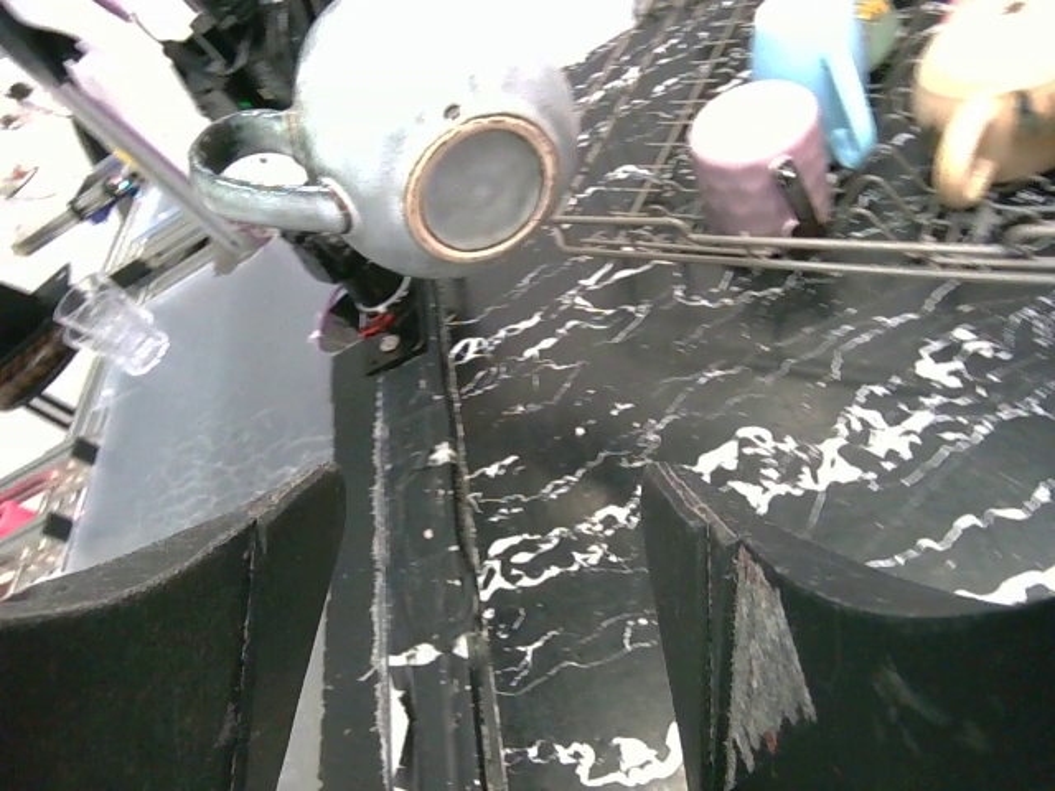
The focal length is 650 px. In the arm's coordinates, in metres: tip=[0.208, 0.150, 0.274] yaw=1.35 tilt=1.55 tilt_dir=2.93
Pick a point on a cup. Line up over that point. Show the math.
Cup: pixel (439, 117)
Where the gripper would land: (728, 711)
Error right in the picture ≈ -0.003 m
Error up in the picture ≈ 0.106 m
Picture right, in the arm's axes = (cos(yaw), sin(yaw)) = (cos(1.35), sin(1.35)) = (0.219, 0.976)
Picture up, in the arm's axes = (-sin(yaw), cos(yaw)) = (-0.976, 0.219)
Move = error right × picture right + error up × picture up = -0.003 × (0.219, 0.976) + 0.106 × (-0.976, 0.219) = (-0.104, 0.020) m
New position = tip + move = (0.208, 0.150) + (-0.104, 0.020) = (0.104, 0.170) m
Distance to move = √((-0.104)² + 0.020²) = 0.106 m
Lined up already (within 0.02 m)? 0.106 ≥ 0.02, so no
